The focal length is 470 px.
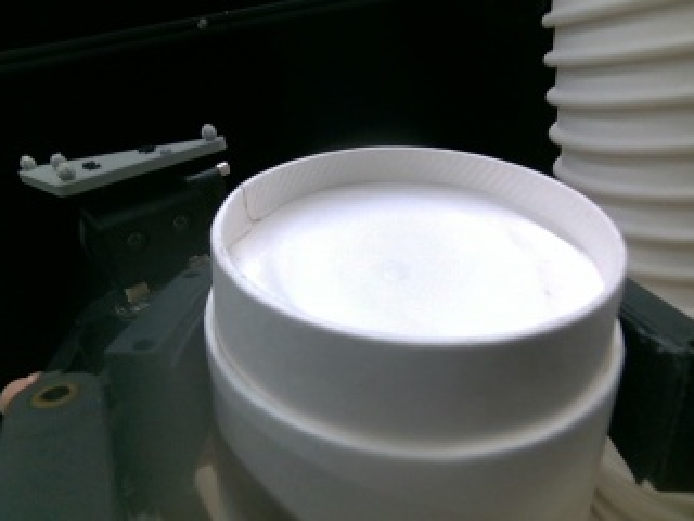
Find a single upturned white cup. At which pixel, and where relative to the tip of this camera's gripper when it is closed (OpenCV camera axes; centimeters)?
(413, 261), offset (0.2, -0.6, -2.6)

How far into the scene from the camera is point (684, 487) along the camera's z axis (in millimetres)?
71

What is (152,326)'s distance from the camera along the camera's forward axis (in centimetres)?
7.2

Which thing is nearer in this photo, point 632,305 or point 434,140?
point 632,305

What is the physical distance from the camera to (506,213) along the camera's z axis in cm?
9.8

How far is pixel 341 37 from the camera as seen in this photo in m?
1.155

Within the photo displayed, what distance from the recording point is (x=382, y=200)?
4.23 inches

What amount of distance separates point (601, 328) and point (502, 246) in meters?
0.031

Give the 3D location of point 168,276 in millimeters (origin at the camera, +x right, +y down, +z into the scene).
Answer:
(-73, 7, 193)

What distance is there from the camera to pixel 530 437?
0.197 ft

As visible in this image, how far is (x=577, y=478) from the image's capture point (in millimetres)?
69

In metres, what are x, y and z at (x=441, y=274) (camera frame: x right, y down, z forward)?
(0.017, 0.002, 0.083)

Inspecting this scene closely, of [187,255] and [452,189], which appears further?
[187,255]

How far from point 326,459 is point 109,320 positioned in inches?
5.93

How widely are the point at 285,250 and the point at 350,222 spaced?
0.054ft

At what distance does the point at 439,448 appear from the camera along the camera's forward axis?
0.192 ft

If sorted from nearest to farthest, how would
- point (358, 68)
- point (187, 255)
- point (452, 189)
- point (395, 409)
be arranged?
point (395, 409)
point (452, 189)
point (187, 255)
point (358, 68)
